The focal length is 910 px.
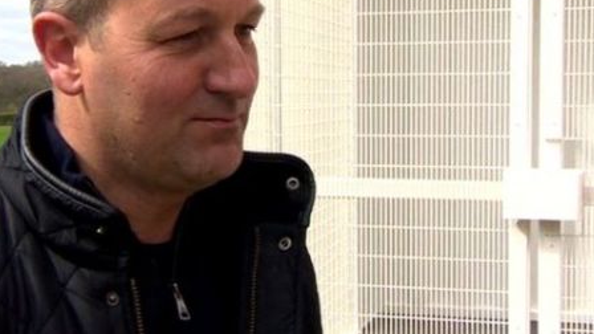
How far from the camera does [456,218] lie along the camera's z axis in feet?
12.4

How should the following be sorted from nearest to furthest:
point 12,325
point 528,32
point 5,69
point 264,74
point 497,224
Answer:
point 12,325
point 528,32
point 264,74
point 497,224
point 5,69

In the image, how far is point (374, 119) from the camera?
3.57 meters

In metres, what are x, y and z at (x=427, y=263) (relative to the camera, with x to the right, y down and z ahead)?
(0.50, 0.37, 3.48)

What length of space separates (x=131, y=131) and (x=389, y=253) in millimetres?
2609

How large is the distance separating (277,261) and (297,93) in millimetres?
2138

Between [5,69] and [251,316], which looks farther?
[5,69]

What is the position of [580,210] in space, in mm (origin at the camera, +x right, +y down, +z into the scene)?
(755, 115, 2414)

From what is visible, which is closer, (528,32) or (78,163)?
(78,163)

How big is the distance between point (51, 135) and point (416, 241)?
105 inches

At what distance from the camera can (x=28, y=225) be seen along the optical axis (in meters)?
1.05

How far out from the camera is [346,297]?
363cm

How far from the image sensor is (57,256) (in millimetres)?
1058

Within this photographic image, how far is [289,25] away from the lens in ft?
10.9

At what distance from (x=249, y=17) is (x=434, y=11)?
239 centimetres

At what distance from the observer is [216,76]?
1.00m

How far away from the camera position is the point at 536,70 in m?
3.47

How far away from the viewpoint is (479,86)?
3636 mm

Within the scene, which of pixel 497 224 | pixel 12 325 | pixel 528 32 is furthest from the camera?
pixel 497 224

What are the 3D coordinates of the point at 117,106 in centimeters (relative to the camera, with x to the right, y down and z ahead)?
(-20, -7, 100)

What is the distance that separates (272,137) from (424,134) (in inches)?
25.2

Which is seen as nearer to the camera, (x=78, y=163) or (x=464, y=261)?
(x=78, y=163)

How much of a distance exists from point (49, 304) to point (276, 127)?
2212 mm
